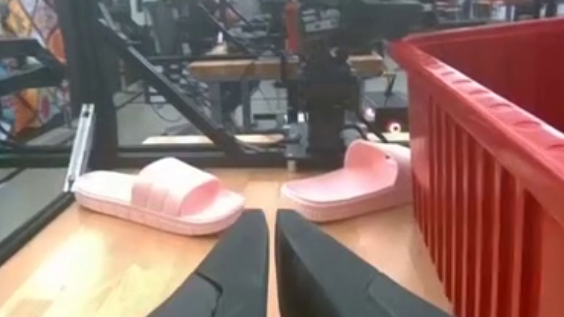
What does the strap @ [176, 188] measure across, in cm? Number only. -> 9.5
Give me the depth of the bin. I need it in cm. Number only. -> 54.5
